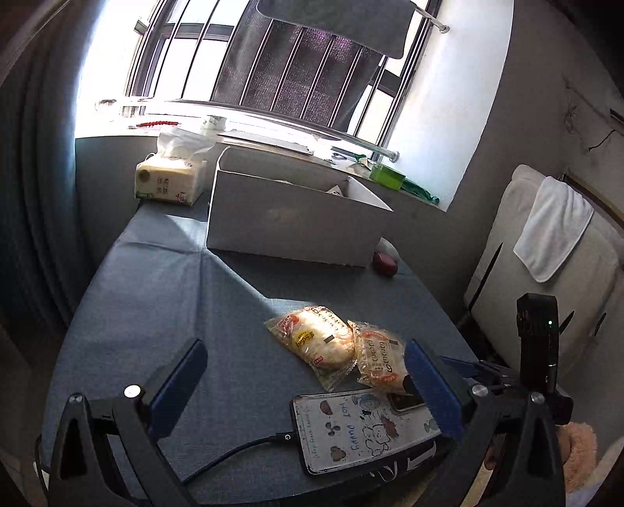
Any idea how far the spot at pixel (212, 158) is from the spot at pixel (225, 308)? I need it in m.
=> ~0.384m.
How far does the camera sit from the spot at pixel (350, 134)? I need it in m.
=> ~0.929m.
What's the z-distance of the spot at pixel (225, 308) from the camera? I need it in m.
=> ~0.255m.
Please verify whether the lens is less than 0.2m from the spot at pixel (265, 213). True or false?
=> False.
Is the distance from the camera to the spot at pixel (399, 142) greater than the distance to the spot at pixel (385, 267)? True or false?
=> True.
